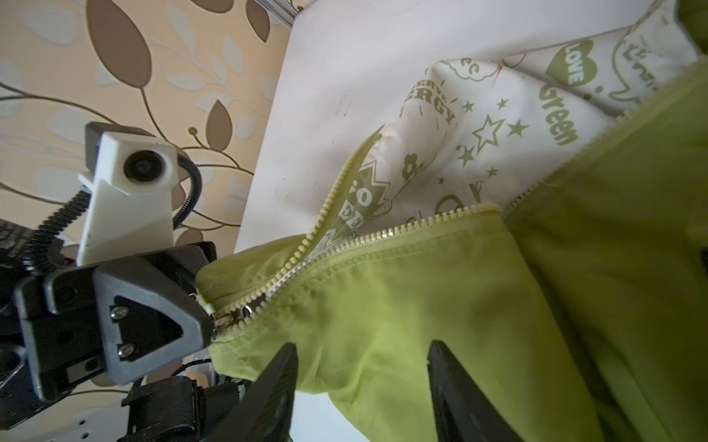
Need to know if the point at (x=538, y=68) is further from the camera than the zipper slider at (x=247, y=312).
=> yes
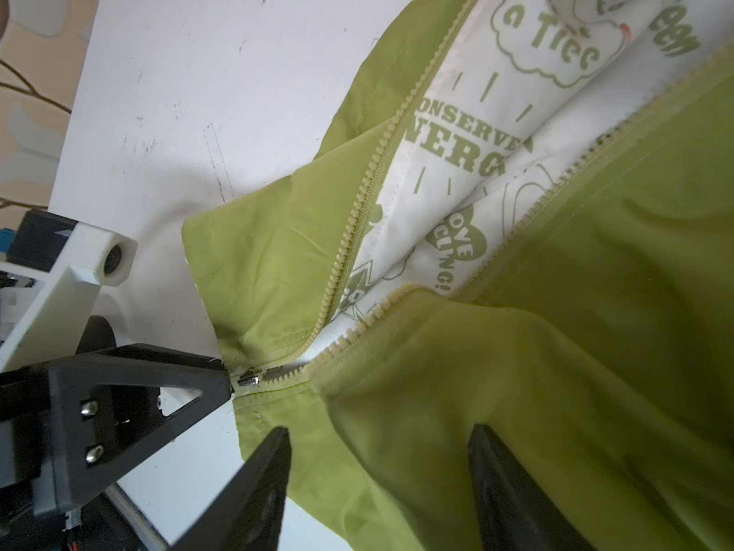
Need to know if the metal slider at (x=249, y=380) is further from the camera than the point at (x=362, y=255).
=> yes
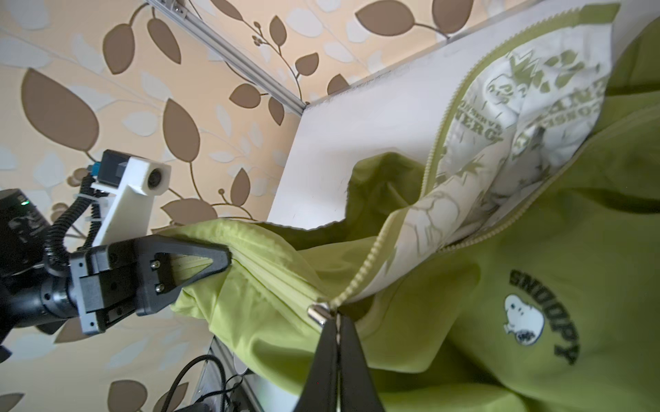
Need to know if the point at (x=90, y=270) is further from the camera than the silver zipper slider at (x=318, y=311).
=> yes
